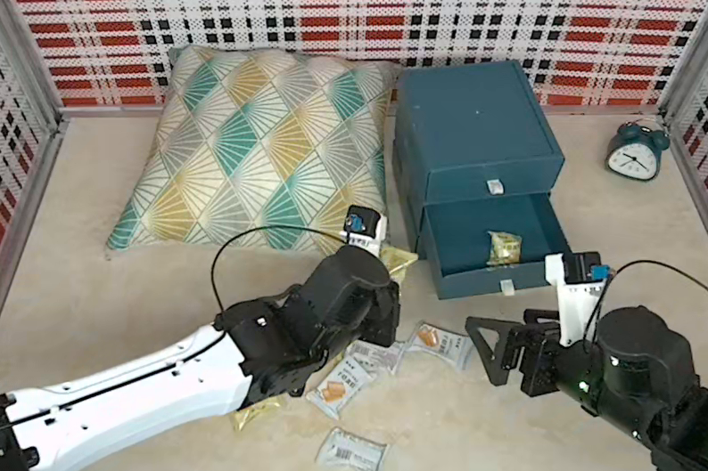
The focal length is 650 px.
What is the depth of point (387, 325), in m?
0.70
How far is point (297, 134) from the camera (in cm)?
98.6
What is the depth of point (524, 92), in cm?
95.4
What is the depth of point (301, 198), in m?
0.94
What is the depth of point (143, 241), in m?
0.95
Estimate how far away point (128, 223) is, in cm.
95.0
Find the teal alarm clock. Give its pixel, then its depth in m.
(635, 150), 1.099 m
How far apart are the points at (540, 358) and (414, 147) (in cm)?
33.6
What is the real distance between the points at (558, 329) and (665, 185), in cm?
59.9
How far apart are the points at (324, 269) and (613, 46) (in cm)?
85.9
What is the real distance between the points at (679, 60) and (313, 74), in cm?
68.2
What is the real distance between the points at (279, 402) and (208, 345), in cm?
36.8
